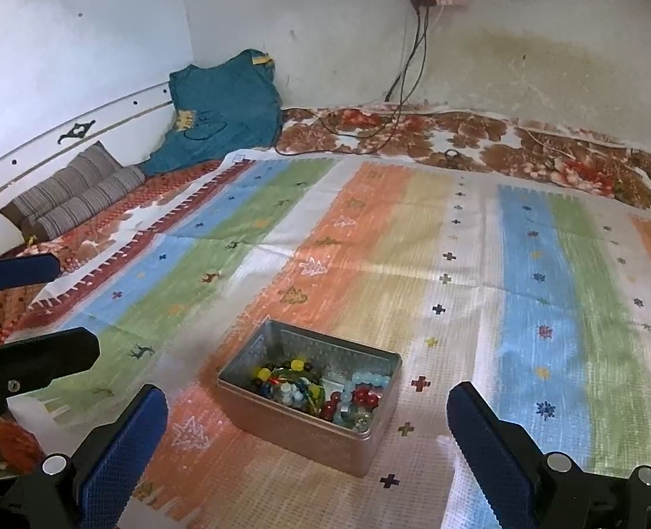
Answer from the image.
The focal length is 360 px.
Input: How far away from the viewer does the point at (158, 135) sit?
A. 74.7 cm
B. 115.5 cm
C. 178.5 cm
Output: B.
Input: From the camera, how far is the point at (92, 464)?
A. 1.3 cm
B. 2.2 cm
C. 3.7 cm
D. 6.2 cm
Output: D.
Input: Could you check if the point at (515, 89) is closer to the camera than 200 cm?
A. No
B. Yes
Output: B.
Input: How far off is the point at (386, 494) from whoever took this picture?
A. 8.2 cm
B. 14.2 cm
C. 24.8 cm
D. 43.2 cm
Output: C.
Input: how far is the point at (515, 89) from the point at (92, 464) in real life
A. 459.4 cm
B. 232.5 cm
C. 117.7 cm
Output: C.
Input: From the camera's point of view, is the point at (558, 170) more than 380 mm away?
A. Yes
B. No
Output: A.
